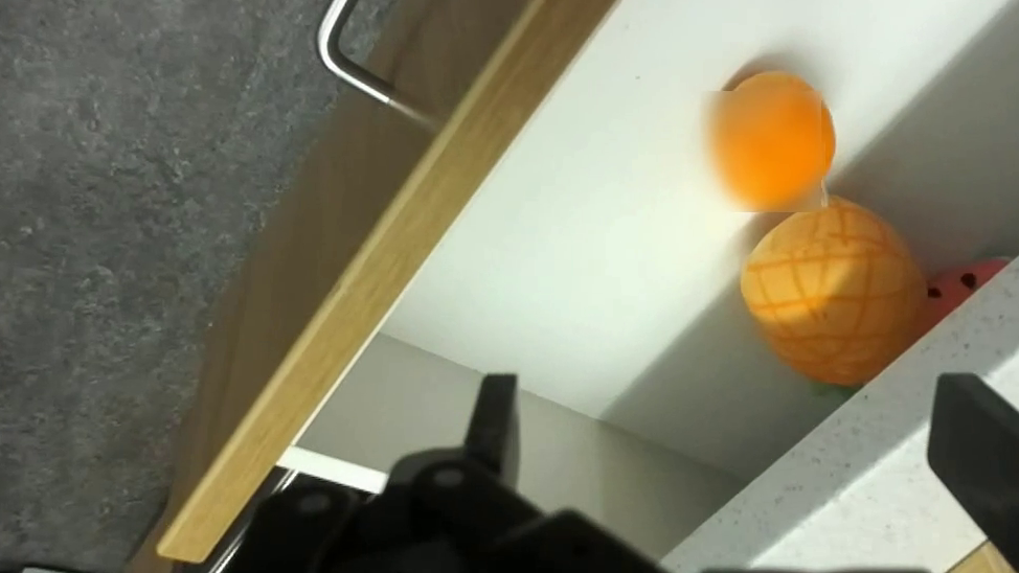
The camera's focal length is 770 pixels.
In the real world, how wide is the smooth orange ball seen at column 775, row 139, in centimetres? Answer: 5.5
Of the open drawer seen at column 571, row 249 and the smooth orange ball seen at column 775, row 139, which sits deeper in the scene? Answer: open drawer
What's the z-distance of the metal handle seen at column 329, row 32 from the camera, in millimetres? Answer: 285
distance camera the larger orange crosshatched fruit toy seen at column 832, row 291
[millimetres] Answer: 338
